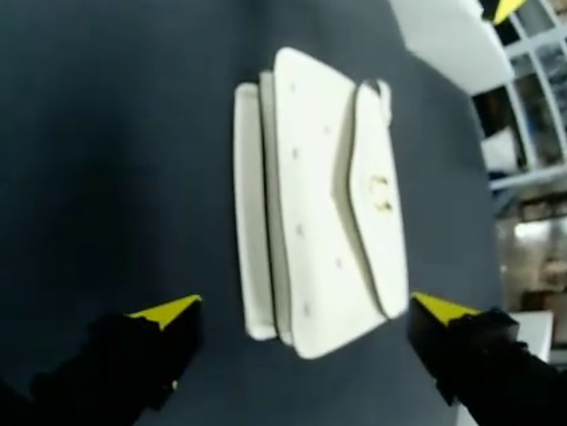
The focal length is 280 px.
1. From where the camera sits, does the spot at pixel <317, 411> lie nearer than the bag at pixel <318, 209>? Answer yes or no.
no
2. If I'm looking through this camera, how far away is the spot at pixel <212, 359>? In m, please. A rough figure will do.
0.18
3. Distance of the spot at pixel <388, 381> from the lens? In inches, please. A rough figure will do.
11
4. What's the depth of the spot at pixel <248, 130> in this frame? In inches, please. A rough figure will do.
8
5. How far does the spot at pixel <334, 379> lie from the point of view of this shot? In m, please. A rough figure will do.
0.23
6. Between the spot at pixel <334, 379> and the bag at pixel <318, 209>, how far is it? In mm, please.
169
